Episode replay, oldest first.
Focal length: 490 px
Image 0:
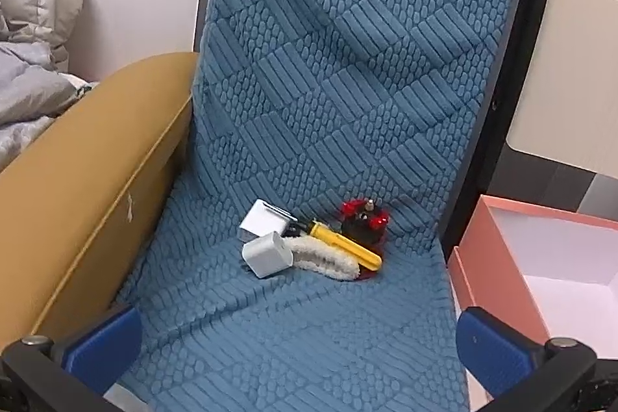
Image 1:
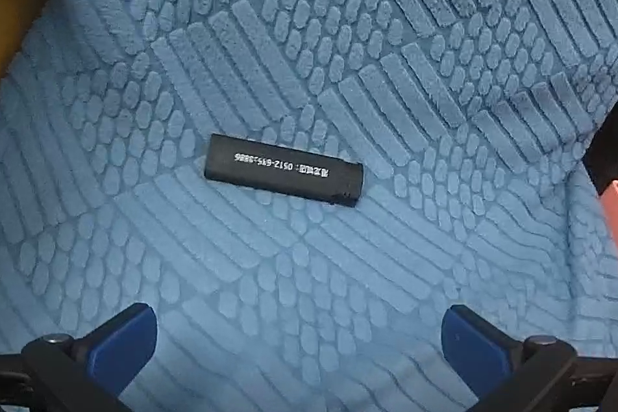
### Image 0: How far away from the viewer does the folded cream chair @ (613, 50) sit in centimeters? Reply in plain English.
The camera is separated from the folded cream chair @ (613, 50) by 50.1 cm.

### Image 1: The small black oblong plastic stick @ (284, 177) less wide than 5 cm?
Yes

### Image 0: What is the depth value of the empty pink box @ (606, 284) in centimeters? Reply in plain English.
Relative to the camera, the empty pink box @ (606, 284) sits at a depth of 66.3 cm.

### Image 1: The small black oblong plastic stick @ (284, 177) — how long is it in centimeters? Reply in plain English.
Lengthwise, the small black oblong plastic stick @ (284, 177) comes in at around 8.1 cm.

